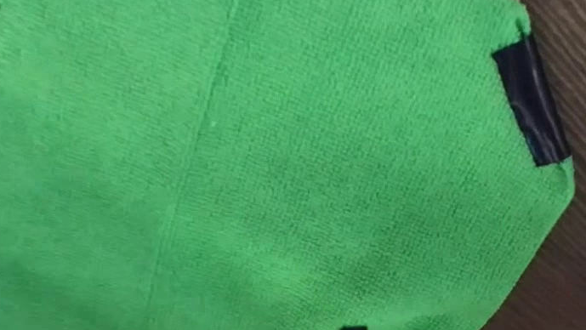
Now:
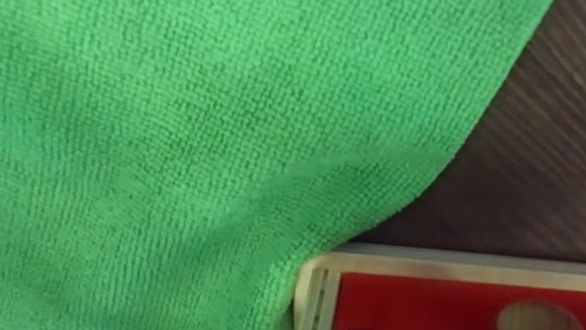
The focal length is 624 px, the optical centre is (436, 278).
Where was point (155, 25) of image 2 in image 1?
[296, 233]
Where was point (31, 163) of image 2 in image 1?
[203, 322]
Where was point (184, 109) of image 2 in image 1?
[312, 284]
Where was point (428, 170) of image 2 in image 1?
[481, 318]
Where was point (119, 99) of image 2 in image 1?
[268, 279]
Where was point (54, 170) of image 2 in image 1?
[217, 326]
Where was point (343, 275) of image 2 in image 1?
out of view
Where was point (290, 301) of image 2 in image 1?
out of view
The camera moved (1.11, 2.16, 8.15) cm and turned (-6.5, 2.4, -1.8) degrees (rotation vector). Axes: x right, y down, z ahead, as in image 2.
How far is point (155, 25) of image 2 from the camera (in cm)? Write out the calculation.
Match in image 1: (296, 233)
Lens distortion: small
Corrected for the turn = (296, 233) rotated by (6.5, -2.4, 1.8) degrees = (269, 155)
Parallax in y = 155 − 25 = 130 px
Pixels from centre = 155 − 278 = -123 px
Depth = (focal length × move down − pixels from centre × move ahead) ÷ parallax = (624 × 2.16 − (-123) × 8.15) ÷ 130 = (1347.84 − (-1002.45)) ÷ 130 = 2350.29 ÷ 130 = 18.1 cm
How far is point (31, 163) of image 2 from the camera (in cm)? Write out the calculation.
Match in image 1: (203, 322)
Lens distortion: small
Corrected for the turn = (203, 322) rotated by (6.5, -2.4, 1.8) degrees = (173, 243)
Parallax in x = 173 − 31 = 142 px
Pixels from centre = 173 − 436 = -263 px
Depth = (focal length × move right − pixels from centre × move ahead) ÷ parallax = (624 × 1.11 − (-263) × 8.15) ÷ 142 = (692.64 − (-2143.45)) ÷ 142 = 2836.09 ÷ 142 = 20.0 cm
